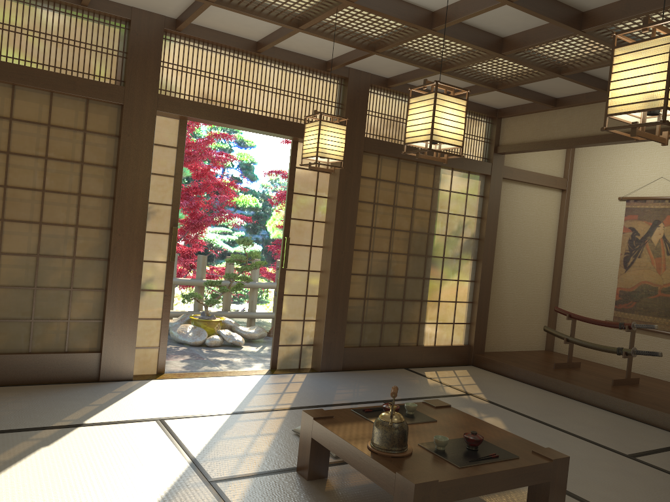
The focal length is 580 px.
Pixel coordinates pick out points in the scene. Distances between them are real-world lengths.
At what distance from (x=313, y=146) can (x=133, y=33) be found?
1892 mm

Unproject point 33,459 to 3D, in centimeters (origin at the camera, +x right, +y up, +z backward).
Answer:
(-161, -111, -309)

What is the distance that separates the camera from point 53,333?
14.9 ft

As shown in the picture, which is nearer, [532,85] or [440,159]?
[440,159]

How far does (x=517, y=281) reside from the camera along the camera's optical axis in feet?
23.6

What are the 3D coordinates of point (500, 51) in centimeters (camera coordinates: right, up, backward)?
(130, 158, -458)

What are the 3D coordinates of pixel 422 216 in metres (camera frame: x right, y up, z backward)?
(0.96, 0.38, -6.35)

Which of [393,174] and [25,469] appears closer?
[25,469]

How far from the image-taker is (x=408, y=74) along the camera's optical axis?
5592 mm

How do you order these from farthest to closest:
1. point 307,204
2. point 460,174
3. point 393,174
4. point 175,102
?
1. point 460,174
2. point 393,174
3. point 307,204
4. point 175,102

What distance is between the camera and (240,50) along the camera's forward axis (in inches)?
201

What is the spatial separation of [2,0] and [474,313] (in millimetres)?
5434

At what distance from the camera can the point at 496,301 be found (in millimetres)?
7017

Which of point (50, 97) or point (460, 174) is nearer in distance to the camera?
point (50, 97)

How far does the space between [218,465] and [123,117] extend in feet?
9.30

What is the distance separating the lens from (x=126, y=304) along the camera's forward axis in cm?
472

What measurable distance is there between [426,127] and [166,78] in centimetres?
279

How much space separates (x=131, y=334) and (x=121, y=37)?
239cm

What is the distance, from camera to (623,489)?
347cm

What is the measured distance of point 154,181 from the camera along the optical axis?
16.3ft

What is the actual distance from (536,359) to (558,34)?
395 centimetres

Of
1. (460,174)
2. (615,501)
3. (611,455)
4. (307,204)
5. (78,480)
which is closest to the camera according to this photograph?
(78,480)

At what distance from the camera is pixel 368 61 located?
539cm
